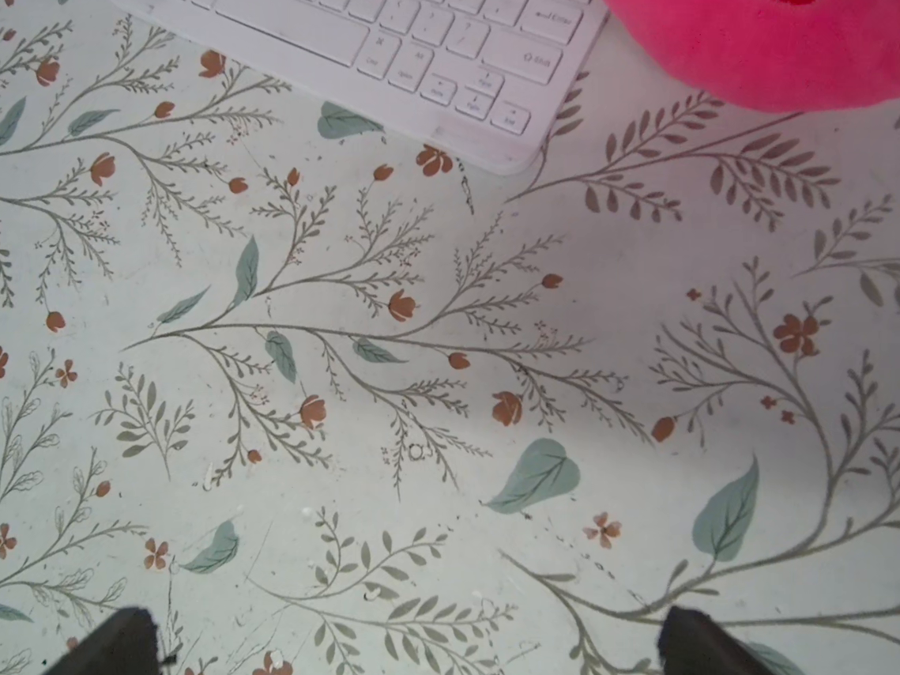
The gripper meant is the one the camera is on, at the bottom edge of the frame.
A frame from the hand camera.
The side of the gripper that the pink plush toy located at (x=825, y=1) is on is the right.
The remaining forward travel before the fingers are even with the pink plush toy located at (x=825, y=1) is 10.2 cm.
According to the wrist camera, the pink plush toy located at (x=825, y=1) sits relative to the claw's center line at 10.1 cm up.
